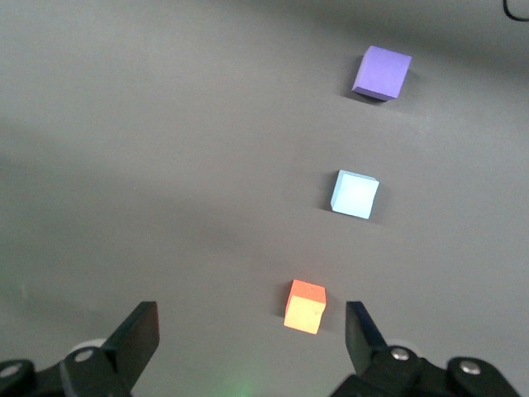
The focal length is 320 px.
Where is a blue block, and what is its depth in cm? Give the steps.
Pixel: (355, 189)
Opposite edges: (348, 214), (360, 174)
Size in the image = √((360 − 348)² + (214 − 174)²) = 42 px
Actual size ≈ 6.4 cm
Distance = focal length × actual size ÷ size in the image = 320 × 6.4 ÷ 42 = 48.8 cm
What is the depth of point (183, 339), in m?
0.67
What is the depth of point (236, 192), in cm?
58.7
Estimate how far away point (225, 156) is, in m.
0.58
